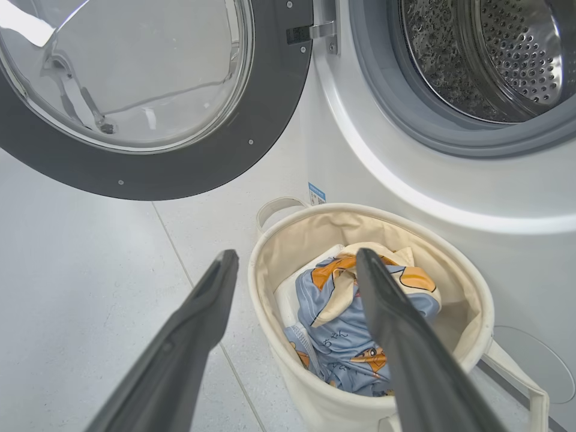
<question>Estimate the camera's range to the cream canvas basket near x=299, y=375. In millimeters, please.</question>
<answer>267 mm</answer>
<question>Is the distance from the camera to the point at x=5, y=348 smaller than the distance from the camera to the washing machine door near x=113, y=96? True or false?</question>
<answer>False</answer>
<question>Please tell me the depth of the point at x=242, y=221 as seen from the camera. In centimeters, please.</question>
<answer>87.3 cm</answer>
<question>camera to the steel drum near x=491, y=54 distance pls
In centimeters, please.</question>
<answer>52.4 cm</answer>
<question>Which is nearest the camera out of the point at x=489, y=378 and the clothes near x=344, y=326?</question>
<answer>The clothes near x=344, y=326</answer>
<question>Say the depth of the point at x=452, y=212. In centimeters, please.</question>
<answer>37.7 cm</answer>
